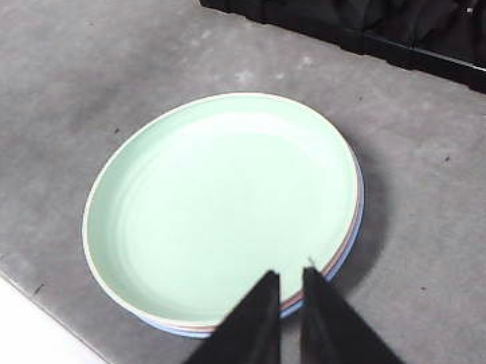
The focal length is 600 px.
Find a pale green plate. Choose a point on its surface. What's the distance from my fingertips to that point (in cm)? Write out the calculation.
Where the fingertips would meet: at (293, 289), depth ≈ 12.3 cm
Pale green plate: at (238, 186), depth ≈ 47.5 cm
Ahead = object depth − fingertip depth = 47.5 − 12.3 = 35.2 cm
Right of the fingertips ≈ -4.1 cm
Down from the fingertips ≈ 0.3 cm
Total distance = √(ahead² + right² + down²) = √(35.2² + (-4.1)² + 0.3²) = 35.4 cm
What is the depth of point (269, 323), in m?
0.098
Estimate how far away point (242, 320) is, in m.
0.098
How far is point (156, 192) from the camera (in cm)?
48.2
